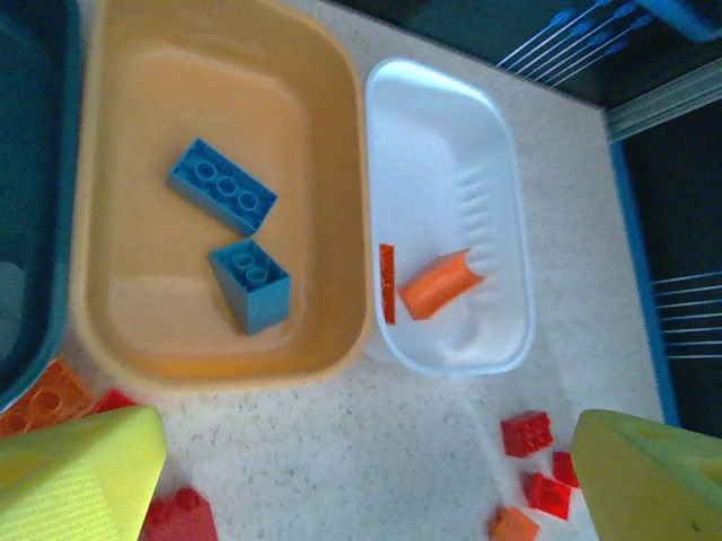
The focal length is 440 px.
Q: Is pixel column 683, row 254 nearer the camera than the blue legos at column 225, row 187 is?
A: No
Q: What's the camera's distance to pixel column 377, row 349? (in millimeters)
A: 308 mm
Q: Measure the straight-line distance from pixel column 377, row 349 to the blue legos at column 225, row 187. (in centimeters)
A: 15.0 cm
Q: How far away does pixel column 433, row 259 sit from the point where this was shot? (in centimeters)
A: 40.0 cm
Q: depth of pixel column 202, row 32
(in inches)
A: 11.5 in
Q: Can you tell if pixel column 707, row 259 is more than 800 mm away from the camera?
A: No
